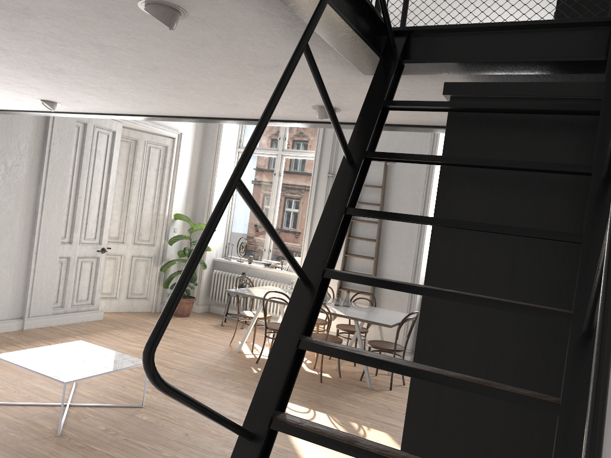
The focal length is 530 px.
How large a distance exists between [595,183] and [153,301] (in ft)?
25.5

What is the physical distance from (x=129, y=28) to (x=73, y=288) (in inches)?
223

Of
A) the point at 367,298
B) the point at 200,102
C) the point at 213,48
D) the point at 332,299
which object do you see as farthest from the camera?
the point at 367,298

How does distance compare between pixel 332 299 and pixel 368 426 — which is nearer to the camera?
pixel 368 426

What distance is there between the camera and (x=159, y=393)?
16.1ft

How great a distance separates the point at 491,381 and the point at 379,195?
6.29 meters

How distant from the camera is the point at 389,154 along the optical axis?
1873mm

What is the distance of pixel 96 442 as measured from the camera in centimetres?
379

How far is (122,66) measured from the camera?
2855 mm

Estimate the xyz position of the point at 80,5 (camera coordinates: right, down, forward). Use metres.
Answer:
(-0.85, -0.87, 2.01)

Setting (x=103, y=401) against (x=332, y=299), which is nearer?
(x=103, y=401)

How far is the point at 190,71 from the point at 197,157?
634 centimetres

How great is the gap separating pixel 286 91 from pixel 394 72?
0.98 m

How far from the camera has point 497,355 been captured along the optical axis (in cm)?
193

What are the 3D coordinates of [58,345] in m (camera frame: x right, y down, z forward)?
(-2.17, 0.99, 4.66)

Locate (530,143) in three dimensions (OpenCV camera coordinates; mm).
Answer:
(813, -326, 1914)

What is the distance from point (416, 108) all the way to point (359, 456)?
1255mm

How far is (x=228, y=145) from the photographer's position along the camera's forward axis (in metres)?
9.11

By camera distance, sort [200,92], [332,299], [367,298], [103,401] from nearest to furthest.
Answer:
[200,92], [103,401], [332,299], [367,298]

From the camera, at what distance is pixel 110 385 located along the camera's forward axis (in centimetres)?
496

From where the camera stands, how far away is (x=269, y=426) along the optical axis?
152 cm

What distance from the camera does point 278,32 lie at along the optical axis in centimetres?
201
